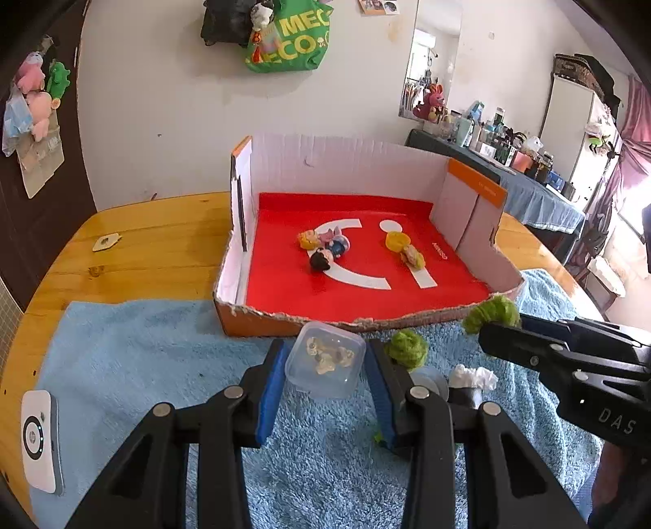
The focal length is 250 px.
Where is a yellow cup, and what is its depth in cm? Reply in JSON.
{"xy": [396, 240], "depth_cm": 28.9}
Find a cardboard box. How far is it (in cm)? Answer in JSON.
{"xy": [346, 166], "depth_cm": 30.1}
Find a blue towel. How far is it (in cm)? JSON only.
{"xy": [142, 358], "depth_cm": 15.3}
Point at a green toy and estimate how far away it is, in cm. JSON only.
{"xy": [494, 311], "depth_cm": 11.7}
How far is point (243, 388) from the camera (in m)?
0.080
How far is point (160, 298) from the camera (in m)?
0.206
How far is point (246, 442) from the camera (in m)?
0.063
